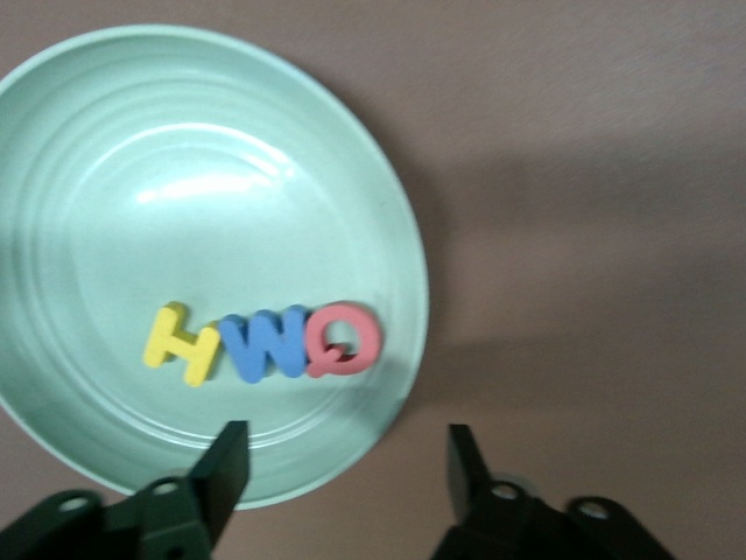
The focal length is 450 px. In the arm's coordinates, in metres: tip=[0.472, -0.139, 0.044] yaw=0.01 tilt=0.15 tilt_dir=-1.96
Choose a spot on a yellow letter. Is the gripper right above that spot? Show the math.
Yellow letter: pixel (169, 341)
Spot straight below the gripper: (357, 411)
Error right in the image ≈ -0.085 m
Error up in the image ≈ 0.030 m
Image right, in the arm's axes = (cos(yaw), sin(yaw)) = (cos(0.01), sin(0.01)) = (1.000, 0.010)
Image up, in the arm's axes = (-sin(yaw), cos(yaw)) = (-0.010, 1.000)
Move = error right × image right + error up × image up = -0.085 × (1.000, 0.010) + 0.030 × (-0.010, 1.000) = (-0.085, 0.029) m
Goal = tip + move = (0.472, -0.139) + (-0.085, 0.029) = (0.387, -0.110) m
Distance to move = √((-0.085)² + 0.029²) = 0.090 m
Lined up (within 0.02 m)? 0.090 ≥ 0.02, so no
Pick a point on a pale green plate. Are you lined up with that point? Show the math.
Pale green plate: pixel (177, 166)
Spot straight below the gripper: (357, 411)
Error right in the image ≈ -0.074 m
Error up in the image ≈ 0.106 m
Image right, in the arm's axes = (cos(yaw), sin(yaw)) = (cos(0.01), sin(0.01)) = (1.000, 0.010)
Image up, in the arm's axes = (-sin(yaw), cos(yaw)) = (-0.010, 1.000)
Move = error right × image right + error up × image up = -0.074 × (1.000, 0.010) + 0.106 × (-0.010, 1.000) = (-0.075, 0.105) m
Goal = tip + move = (0.472, -0.139) + (-0.075, 0.105) = (0.397, -0.034) m
Distance to move = √((-0.075)² + 0.105²) = 0.129 m
Lined up (within 0.02 m)? 0.129 ≥ 0.02, so no
